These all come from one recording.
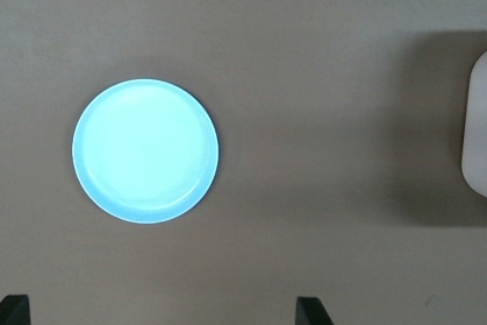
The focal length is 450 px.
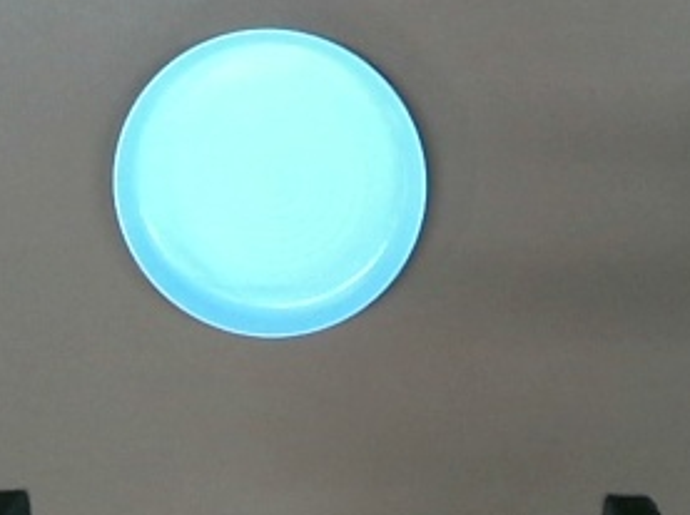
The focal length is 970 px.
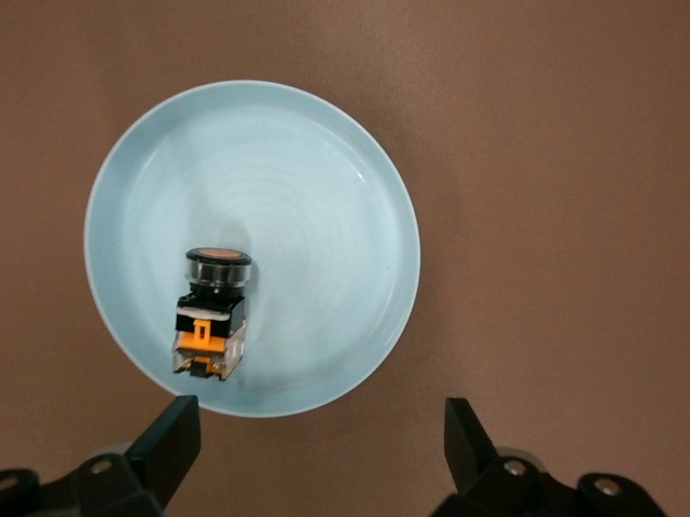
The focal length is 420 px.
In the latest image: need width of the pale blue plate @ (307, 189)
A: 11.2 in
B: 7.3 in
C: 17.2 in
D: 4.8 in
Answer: B: 7.3 in
